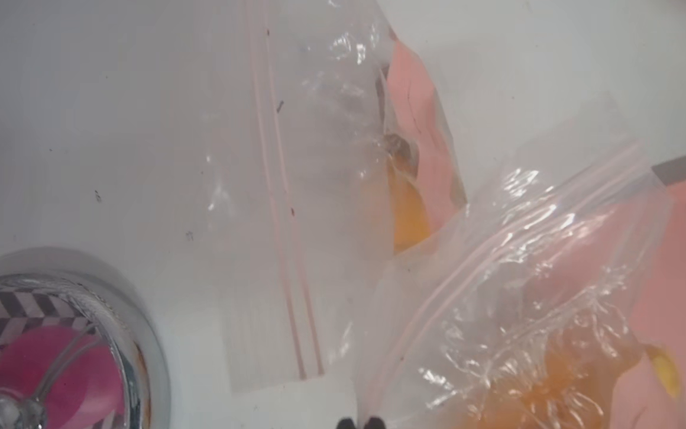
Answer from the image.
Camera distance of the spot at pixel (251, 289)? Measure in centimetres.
Around 22.8 cm.
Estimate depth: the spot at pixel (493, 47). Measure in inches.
Around 9.8 in.
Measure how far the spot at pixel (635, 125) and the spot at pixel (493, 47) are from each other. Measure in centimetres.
Around 9.1 cm.
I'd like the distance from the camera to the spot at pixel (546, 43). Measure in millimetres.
Around 248 mm.
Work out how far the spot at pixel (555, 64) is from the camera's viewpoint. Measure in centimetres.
Around 24.4 cm.
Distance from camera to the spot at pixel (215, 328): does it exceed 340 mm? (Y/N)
N.
